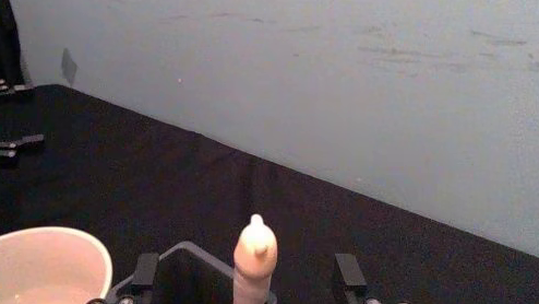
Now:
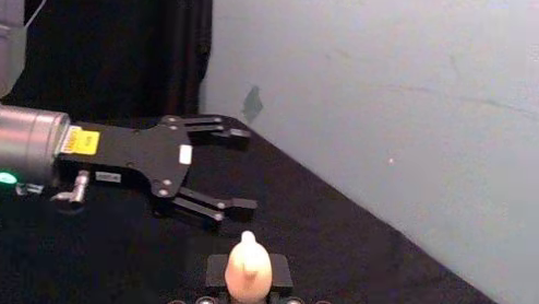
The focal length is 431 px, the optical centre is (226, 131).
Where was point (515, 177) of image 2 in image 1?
[250, 66]
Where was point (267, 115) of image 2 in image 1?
[83, 72]
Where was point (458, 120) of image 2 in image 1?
[208, 34]
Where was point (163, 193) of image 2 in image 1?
out of view
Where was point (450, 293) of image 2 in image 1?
[232, 163]
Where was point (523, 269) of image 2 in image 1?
[273, 129]
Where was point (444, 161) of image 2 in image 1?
[210, 68]
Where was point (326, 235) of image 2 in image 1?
[141, 154]
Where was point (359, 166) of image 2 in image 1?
[161, 93]
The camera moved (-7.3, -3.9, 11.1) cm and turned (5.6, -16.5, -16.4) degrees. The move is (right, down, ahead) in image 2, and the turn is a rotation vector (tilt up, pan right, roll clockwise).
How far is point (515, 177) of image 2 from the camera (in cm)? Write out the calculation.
Match in image 1: (250, 66)
Lens distortion: small
Without the rotation = (250, 66) rotated by (-5.6, 16.5, 16.4) degrees = (390, 134)
Shift in x = 390 - 515 = -125 px
Pixels from centre = 390 - 226 = 164 px
Depth = (focal length * move right - pixels from centre * move ahead) / shift = (431 * (-7.3) - 164 * 11.1) / (-125) = (-3146.3 - 1820.4) / (-125) = -4966.7 / (-125) = 39.7 cm
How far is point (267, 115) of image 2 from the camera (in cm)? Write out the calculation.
Match in image 1: (83, 72)
Lens distortion: small
Without the rotation = (83, 72) rotated by (-5.6, 16.5, 16.4) degrees = (226, 97)
Shift in x = 226 - 267 = -41 px
Pixels from centre = 226 - 226 = 0 px
Depth = (focal length * move right - pixels from centre * move ahead) / shift = (431 * (-7.3) - 0 * 11.1) / (-41) = (-3146.3 - 0) / (-41) = -3146.3 / (-41) = 76.7 cm
